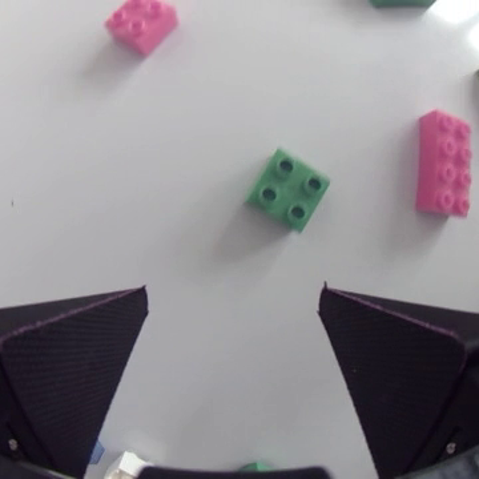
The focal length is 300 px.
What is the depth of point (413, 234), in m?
0.16
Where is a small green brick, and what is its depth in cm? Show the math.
Position in the image: (290, 189)
Endpoints: (261, 174), (316, 207)
Apparent size = √((316 − 261)² + (207 − 174)²) = 64 px
True size ≈ 3.1 cm
Distance from the camera = focal length × true size / apparent size = 300 × 3.1 / 64 = 14.5 cm
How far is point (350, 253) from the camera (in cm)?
16.3
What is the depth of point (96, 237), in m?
0.16
